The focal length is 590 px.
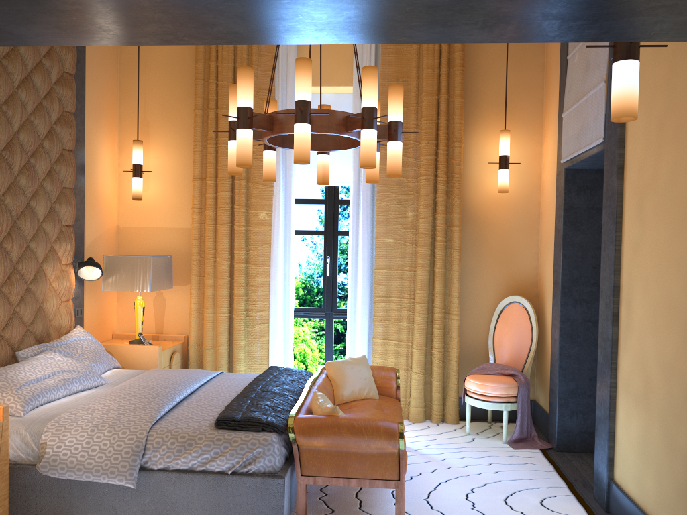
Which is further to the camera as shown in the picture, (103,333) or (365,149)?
(103,333)

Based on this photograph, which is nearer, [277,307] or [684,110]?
[684,110]

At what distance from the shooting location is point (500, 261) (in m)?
5.34

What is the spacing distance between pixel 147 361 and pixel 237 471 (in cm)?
214

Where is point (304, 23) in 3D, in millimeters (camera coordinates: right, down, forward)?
(-104, -664, 1603)

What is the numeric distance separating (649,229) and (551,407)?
2081 millimetres

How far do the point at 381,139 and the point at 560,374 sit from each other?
236 cm

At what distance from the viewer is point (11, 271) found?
3.96m

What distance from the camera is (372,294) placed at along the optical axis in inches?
212

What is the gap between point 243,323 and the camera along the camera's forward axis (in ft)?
17.5

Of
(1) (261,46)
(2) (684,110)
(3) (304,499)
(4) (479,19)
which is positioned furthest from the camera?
(1) (261,46)

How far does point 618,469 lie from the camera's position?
3404 mm

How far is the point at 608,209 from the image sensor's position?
140 inches

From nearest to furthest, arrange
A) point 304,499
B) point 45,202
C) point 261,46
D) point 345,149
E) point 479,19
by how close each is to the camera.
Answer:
1. point 479,19
2. point 304,499
3. point 345,149
4. point 45,202
5. point 261,46

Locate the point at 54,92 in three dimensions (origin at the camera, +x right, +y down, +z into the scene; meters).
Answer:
(-2.13, -1.31, 4.38)

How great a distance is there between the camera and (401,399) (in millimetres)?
5300

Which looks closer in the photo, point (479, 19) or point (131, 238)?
point (479, 19)

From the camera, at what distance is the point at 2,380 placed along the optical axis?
11.5ft

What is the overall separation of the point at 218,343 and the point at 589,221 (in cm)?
326

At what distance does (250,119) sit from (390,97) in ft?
2.77

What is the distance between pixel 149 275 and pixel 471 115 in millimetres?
3132

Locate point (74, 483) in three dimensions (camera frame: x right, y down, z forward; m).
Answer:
(-1.41, 1.12, 3.12)

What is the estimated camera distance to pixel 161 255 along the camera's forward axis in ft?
18.3
